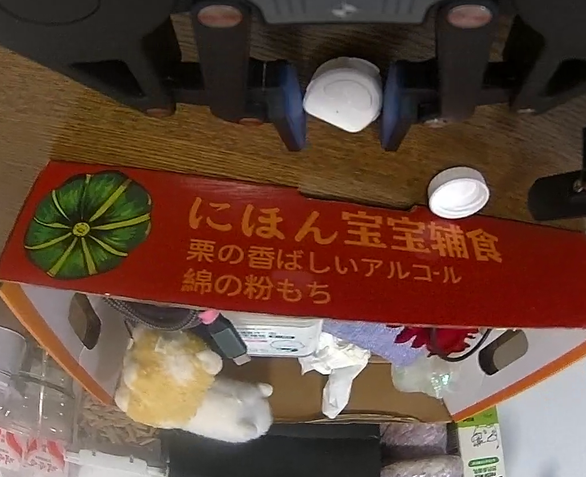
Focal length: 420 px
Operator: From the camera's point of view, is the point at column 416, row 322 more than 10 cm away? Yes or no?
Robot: yes
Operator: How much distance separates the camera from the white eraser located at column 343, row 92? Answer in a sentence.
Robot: The white eraser located at column 343, row 92 is at a depth of 11.6 cm.
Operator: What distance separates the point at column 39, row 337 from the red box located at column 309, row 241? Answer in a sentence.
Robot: The direct distance between the point at column 39, row 337 and the red box located at column 309, row 241 works out to 15.6 cm.
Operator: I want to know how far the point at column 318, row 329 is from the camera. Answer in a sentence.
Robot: The depth at the point at column 318, row 329 is 24.6 cm.
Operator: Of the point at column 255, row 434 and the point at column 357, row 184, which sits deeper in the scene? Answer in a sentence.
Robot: Comparing how far the point at column 255, row 434 and the point at column 357, row 184 are from the camera, the farther is the point at column 255, row 434.
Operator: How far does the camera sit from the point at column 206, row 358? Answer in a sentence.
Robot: By my estimate, the point at column 206, row 358 is 24.5 cm from the camera.
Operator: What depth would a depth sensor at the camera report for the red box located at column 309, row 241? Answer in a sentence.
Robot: The camera is separated from the red box located at column 309, row 241 by 18.5 cm.
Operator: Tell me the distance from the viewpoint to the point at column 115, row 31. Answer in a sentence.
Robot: The distance from the camera to the point at column 115, row 31 is 5.8 cm.
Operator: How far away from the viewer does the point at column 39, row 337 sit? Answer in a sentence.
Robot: In camera coordinates, the point at column 39, row 337 has a depth of 19.7 cm.
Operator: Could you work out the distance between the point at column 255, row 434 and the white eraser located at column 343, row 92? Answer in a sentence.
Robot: distance from the point at column 255, row 434 to the white eraser located at column 343, row 92 is roughly 27.3 cm
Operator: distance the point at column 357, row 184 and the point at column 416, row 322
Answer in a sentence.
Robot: The actual distance between the point at column 357, row 184 and the point at column 416, row 322 is close to 7.4 cm.
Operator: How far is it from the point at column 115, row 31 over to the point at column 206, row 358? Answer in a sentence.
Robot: A straight line from the point at column 115, row 31 to the point at column 206, row 358 would be 21.5 cm long.
